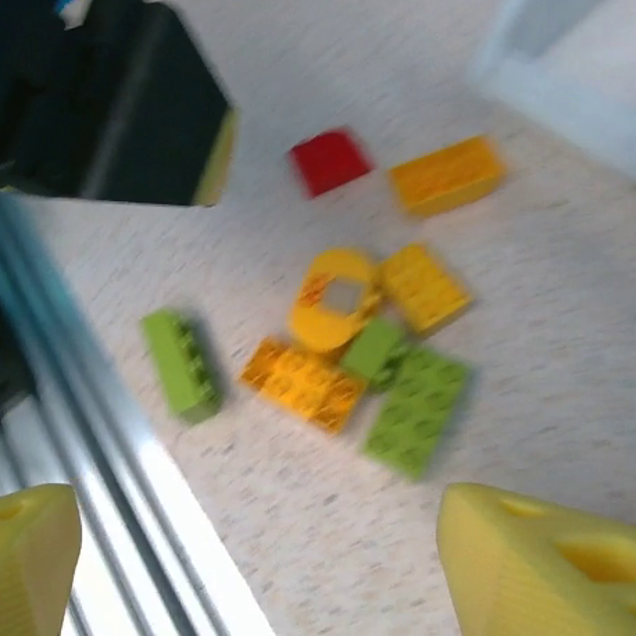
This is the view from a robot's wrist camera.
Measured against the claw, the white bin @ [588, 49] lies right.
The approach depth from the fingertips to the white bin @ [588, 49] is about 33.0 centimeters.
